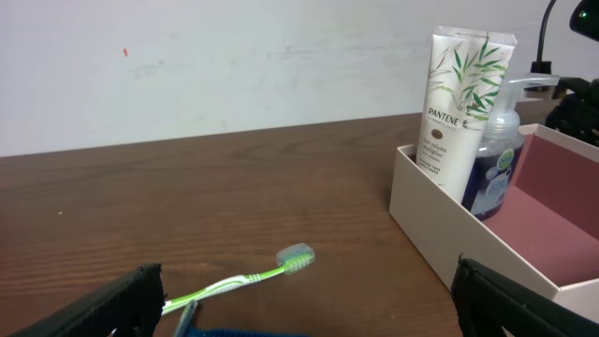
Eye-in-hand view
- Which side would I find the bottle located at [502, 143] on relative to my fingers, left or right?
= right
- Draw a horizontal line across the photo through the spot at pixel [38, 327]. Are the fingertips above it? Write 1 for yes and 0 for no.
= 1
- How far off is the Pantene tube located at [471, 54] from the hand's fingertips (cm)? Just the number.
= 23.3
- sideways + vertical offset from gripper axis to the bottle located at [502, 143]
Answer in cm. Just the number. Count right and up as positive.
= 20.2, -3.8
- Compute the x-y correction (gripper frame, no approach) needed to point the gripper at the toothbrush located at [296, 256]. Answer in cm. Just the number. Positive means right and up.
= -0.6, -15.0
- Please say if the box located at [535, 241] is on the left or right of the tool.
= right
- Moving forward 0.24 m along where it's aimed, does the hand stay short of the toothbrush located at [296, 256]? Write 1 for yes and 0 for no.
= 0
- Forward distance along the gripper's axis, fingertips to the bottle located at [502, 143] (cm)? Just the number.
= 21.4
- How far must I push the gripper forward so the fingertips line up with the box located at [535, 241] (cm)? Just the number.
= 19.0
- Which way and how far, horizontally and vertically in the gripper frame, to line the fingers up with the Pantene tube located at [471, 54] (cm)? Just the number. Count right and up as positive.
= 13.4, 4.9
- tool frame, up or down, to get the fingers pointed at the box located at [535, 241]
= down
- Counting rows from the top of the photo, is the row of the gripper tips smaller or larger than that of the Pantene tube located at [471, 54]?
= larger
